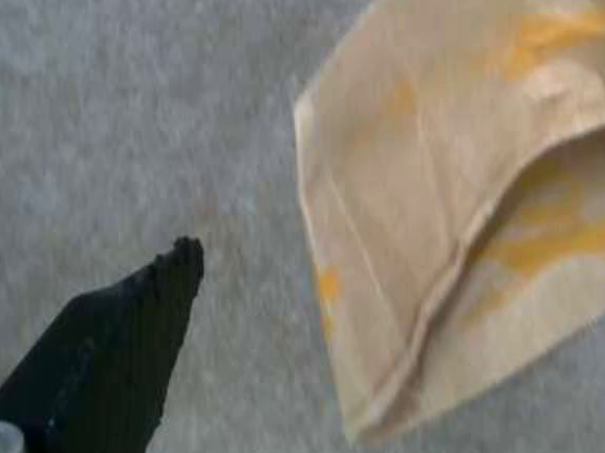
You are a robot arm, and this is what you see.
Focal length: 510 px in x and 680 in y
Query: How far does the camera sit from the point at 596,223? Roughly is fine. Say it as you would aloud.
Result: nineteen centimetres
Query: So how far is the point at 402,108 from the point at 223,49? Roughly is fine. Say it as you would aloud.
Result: fourteen centimetres
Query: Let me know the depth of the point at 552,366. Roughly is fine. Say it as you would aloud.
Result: twenty centimetres
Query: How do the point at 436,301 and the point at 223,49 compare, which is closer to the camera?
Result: the point at 436,301
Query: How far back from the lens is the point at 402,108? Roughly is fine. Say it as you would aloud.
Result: seventeen centimetres
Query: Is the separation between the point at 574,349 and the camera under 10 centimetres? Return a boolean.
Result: false
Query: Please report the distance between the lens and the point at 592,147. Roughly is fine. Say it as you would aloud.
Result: nineteen centimetres
